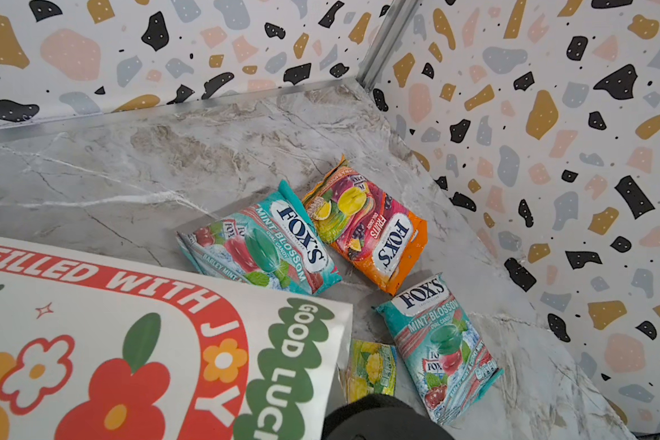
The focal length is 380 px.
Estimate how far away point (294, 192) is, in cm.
51.7
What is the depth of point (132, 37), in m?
0.433
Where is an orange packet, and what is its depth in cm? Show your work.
Position in the image: (371, 229)
Endpoints: (316, 185), (415, 264)
Size in pixels = √((415 − 316)² + (264 − 185)²) = 127 px
True size ≈ 16.1 cm
Depth = focal length × true size ÷ size in pixels = 380 × 16.1 ÷ 127 = 48.2 cm
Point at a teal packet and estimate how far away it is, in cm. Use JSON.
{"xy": [454, 370], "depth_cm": 44.2}
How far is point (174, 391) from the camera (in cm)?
14.9
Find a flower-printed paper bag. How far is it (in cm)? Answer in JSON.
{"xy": [58, 415], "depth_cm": 14.6}
